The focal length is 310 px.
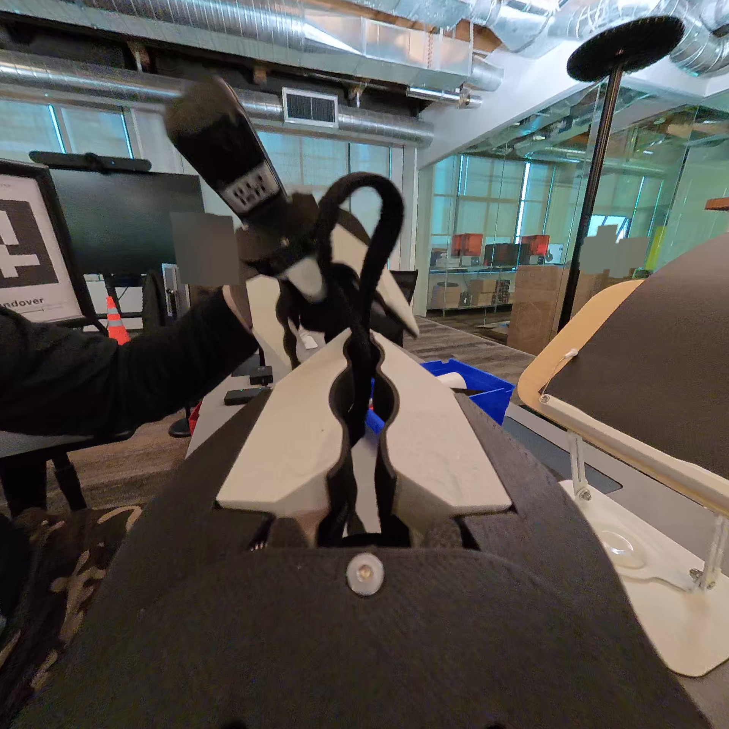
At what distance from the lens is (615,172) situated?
13.149ft

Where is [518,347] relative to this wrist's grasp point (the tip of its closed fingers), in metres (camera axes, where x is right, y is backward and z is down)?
(1.803, -3.421, -0.183)

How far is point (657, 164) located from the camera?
147.46 inches

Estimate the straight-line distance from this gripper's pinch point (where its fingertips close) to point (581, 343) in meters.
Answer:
0.416

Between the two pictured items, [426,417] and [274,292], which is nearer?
[426,417]

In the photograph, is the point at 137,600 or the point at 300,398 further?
the point at 300,398

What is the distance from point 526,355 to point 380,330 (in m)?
2.533

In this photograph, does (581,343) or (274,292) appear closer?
(274,292)

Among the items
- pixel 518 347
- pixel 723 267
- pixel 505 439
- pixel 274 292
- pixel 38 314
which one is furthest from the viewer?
pixel 518 347

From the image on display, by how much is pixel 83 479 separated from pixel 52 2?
326.8cm

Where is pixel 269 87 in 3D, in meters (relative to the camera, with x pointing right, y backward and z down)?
(-1.239, -3.984, -3.613)

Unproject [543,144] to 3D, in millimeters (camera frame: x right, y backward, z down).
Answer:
(2692, -4589, -3307)

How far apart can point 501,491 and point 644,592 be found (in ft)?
1.469

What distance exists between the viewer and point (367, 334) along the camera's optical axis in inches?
4.99

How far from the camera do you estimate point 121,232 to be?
3.081 metres

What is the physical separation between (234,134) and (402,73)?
3.939m

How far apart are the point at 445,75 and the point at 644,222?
3.111 metres

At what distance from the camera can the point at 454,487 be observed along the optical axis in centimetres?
6.7

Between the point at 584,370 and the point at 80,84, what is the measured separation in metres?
5.201

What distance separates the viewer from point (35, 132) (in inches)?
148.02

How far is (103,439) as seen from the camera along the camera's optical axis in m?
0.464

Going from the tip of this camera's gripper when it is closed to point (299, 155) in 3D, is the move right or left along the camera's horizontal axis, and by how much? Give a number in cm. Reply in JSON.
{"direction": "left", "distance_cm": 100.4}

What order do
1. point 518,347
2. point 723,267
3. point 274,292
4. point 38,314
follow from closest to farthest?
point 274,292, point 723,267, point 38,314, point 518,347

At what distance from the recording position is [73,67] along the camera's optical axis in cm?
314.1

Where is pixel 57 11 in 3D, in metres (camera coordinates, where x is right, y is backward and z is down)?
(-2.211, -2.201, -2.542)

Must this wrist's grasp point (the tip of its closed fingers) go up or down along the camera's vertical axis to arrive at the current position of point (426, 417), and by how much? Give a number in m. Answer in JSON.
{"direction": "down", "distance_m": 0.030}

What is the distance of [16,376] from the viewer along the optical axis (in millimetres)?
311
